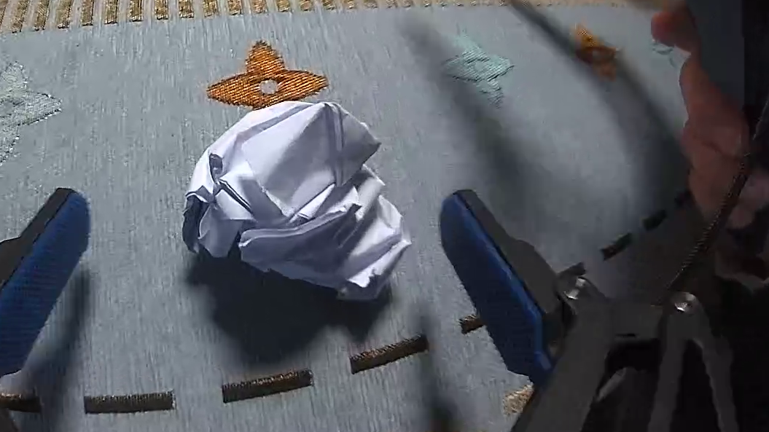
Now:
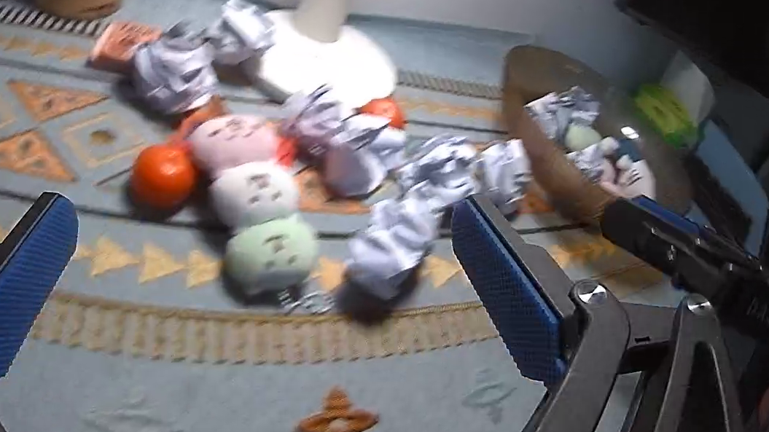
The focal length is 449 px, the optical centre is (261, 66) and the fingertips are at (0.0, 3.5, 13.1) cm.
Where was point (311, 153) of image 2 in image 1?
out of view
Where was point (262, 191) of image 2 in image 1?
out of view
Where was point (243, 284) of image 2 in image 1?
out of view
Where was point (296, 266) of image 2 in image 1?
out of view
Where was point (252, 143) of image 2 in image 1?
out of view
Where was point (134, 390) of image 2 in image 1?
[9, 69]
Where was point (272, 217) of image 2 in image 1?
out of view
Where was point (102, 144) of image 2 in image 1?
out of view
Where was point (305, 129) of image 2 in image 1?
out of view
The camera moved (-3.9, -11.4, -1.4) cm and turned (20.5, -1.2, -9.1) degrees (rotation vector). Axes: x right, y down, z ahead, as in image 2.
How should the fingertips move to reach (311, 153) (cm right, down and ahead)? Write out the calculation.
Same point in image 1: out of view, so can't triangulate
Depth by eye ~ 32.6 cm
Right of the camera = (x - centre x) * depth / focal length = (311 - 261) * 32.6 / 449 = 3.6 cm
Down from the camera = (y - centre y) * depth / focal length = (153 - 66) * 32.6 / 449 = 6.3 cm
Offset = (right, down, depth) - fingertips = (3.6, 6.3, 32.6) - (0.0, 3.5, 13.1) = (3.6, 2.8, 19.5) cm
Between the fingers? no
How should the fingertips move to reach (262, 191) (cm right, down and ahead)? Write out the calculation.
Same point in image 1: out of view, so can't triangulate
Depth by eye ~ 24.2 cm
Right of the camera ~ 0.1 cm
Down from the camera ~ 7.0 cm
Offset = (right, down, depth) - fingertips = (0.1, 7.0, 24.2) - (0.0, 3.5, 13.1) = (0.1, 3.5, 11.1) cm
Between the fingers? no
